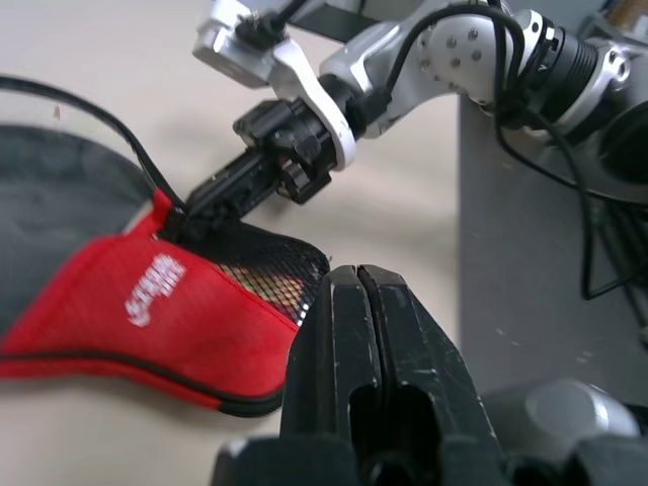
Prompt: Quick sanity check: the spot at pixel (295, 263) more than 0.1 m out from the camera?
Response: yes

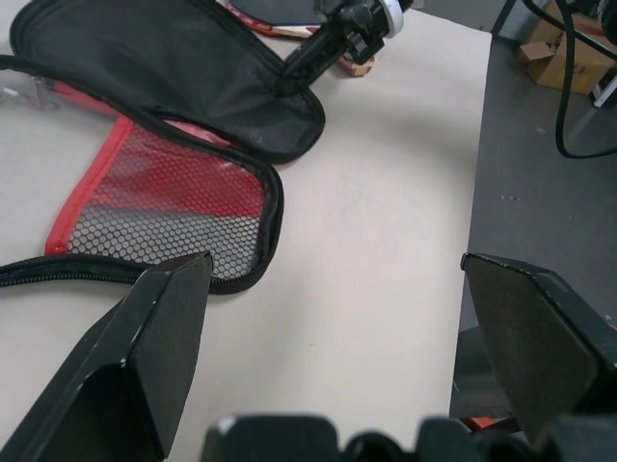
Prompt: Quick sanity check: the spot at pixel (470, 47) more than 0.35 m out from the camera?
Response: yes

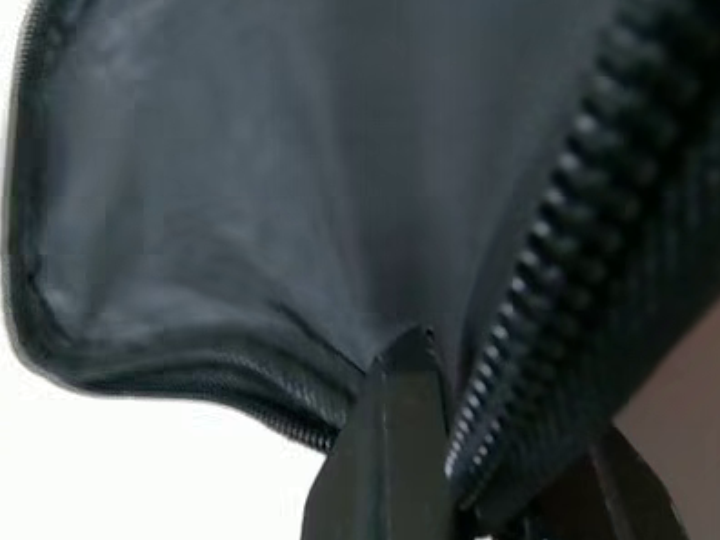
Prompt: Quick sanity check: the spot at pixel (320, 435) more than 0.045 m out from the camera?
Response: yes

